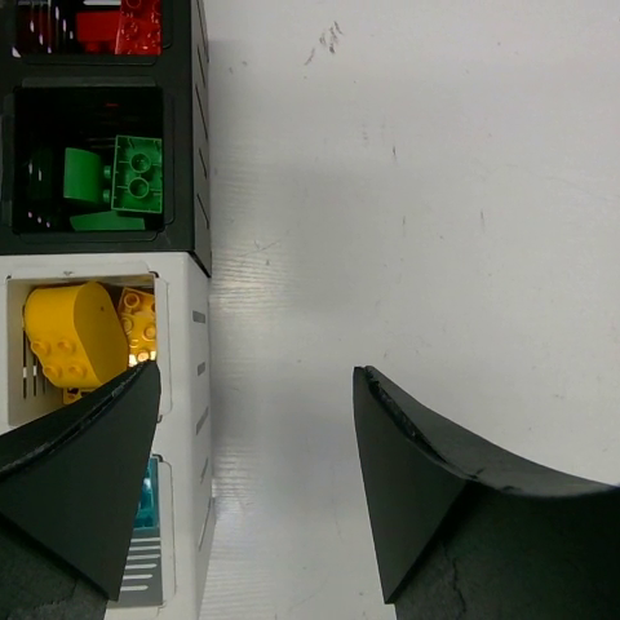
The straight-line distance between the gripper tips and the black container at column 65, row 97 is 20.5 centimeters.
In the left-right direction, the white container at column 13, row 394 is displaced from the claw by 12.7 centimeters to the left.
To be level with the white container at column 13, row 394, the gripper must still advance 4.7 centimeters.
